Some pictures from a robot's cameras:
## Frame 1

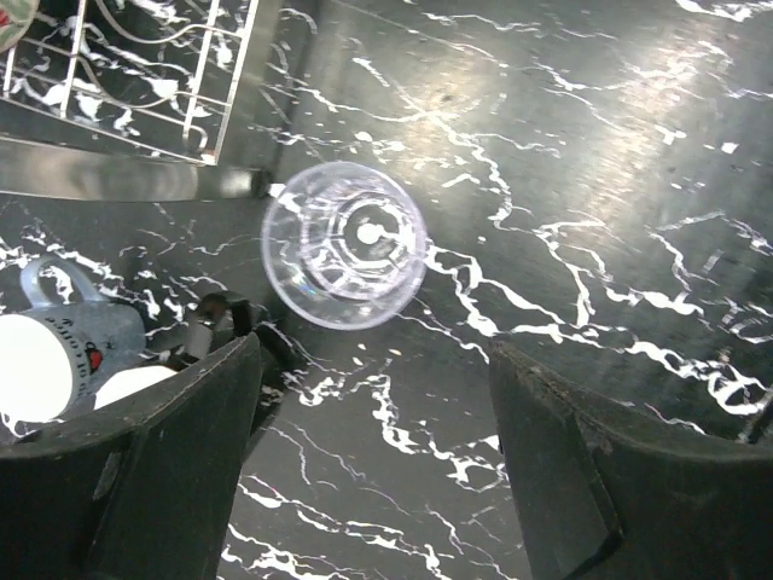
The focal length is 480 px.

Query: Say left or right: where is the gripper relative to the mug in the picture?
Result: right
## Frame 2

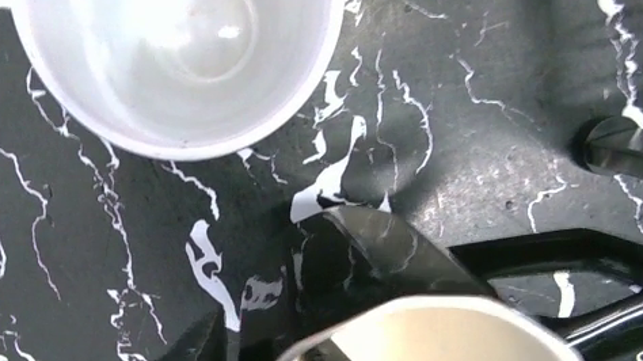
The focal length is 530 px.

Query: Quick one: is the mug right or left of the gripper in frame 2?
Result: right
